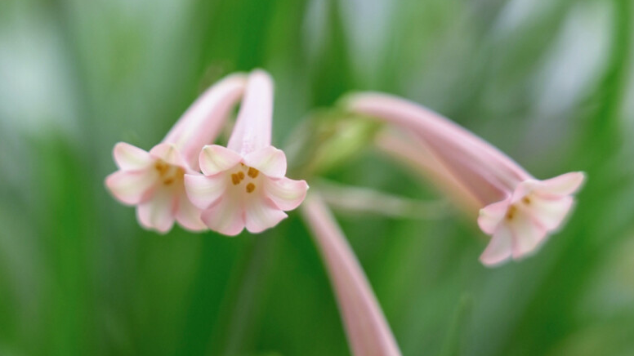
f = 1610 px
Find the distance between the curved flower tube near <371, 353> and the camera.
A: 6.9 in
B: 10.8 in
B: 10.8 in

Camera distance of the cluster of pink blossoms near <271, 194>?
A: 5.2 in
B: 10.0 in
B: 10.0 in

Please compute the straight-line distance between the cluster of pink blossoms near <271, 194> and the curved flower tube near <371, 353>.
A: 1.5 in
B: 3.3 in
A: 1.5 in

